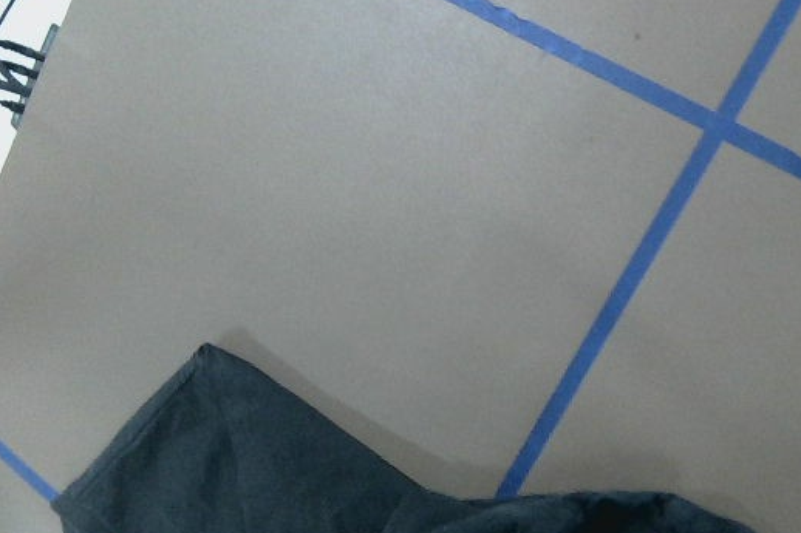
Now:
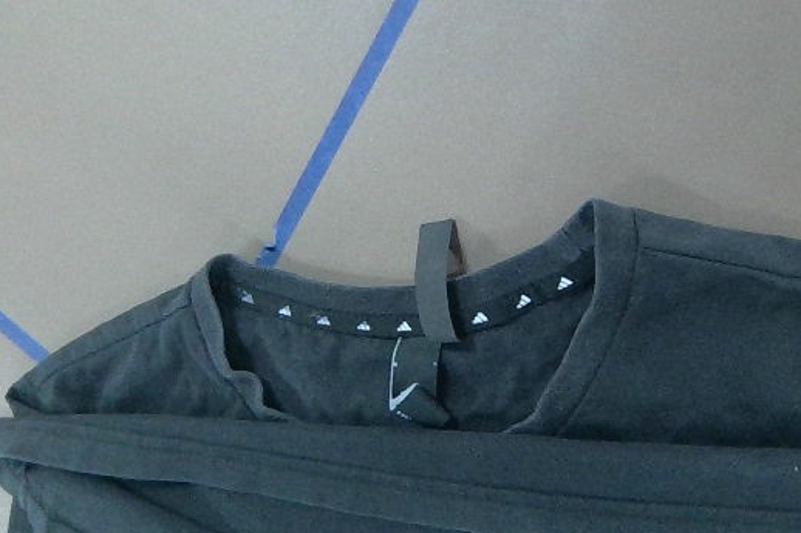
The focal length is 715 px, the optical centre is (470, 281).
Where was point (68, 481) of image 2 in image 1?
out of view
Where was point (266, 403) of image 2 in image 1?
out of view
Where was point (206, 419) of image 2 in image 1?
out of view
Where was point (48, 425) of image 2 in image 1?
out of view
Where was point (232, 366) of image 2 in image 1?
out of view
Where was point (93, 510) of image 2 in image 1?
out of view
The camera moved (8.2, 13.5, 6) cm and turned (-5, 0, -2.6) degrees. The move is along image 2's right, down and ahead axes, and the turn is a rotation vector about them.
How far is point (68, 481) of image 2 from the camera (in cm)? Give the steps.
In image 1: out of view, so can't triangulate
Estimated depth ≈ 35.8 cm
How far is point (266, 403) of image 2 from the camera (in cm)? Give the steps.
In image 1: out of view, so can't triangulate
Estimated depth ≈ 34.2 cm
